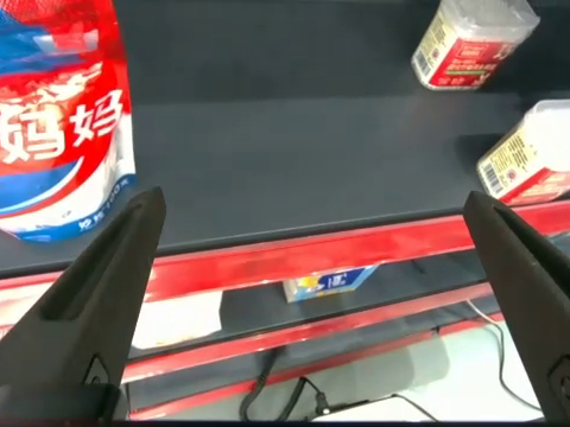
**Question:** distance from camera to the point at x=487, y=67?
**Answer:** Approx. 41.4 cm.

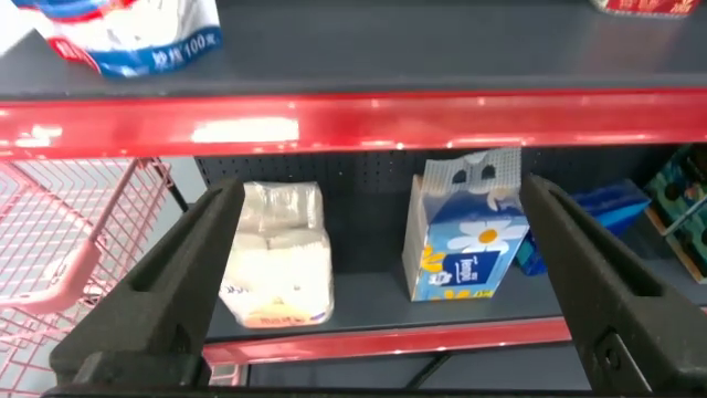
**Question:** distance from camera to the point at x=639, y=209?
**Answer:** Approx. 50.3 cm.

